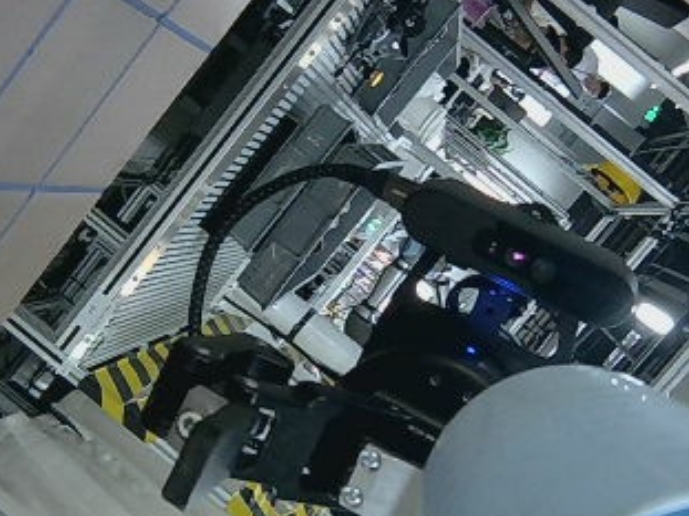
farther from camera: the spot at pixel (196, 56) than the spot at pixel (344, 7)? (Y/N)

N.

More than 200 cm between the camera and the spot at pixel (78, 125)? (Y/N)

N.

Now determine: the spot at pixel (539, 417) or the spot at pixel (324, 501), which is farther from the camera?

The spot at pixel (324, 501).

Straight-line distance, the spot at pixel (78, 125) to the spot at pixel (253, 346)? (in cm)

90.1 cm.

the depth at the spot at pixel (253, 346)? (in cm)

32.1 cm.

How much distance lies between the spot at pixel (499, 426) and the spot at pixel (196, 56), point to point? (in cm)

122.8 cm.

